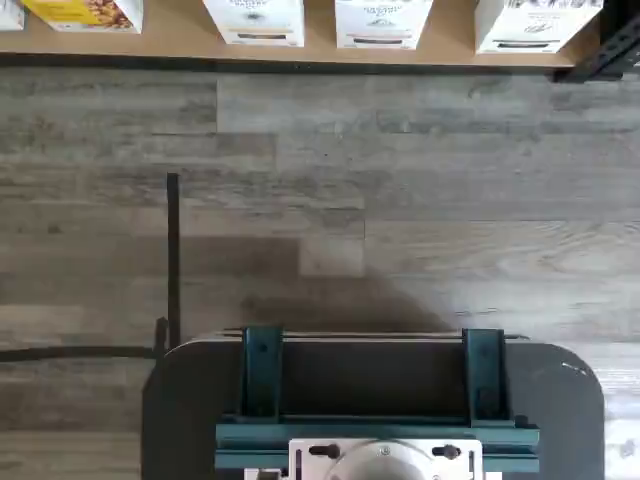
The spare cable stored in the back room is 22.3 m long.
Of the two, the surface at column 611, row 256 and the surface at column 475, row 395, which is closest to the camera? surface at column 475, row 395
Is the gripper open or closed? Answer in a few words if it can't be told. Can't tell, no fingers visible
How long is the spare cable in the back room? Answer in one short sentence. The spare cable is 22.3 m long.
What's the depth of the surface at column 37, row 411 in this frame? In centimeters, please. Just the number. 100.8
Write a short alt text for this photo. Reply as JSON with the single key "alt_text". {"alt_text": "View down over a robot's dark base and a grey wood-look floor, with boxes on a shelf along the top edge"}
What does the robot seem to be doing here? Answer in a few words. Moving near a shelf of boxes
Please tell me the depth of the bottom shelf at column 180, row 41 as seen from the camera. In centimeters, please. Just the number. 93.0
depth of the surface at column 9, row 460
In centimeters, please. Just the number. 100.8
